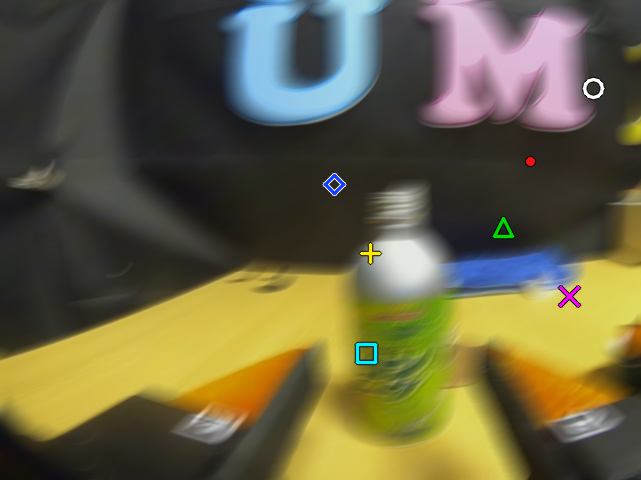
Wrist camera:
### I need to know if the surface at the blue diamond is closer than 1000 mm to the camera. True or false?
true

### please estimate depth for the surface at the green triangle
623 mm

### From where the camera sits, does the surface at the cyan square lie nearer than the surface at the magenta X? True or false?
true

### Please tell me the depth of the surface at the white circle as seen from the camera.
443 mm

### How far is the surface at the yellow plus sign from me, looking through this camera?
183 mm

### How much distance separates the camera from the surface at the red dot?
553 mm

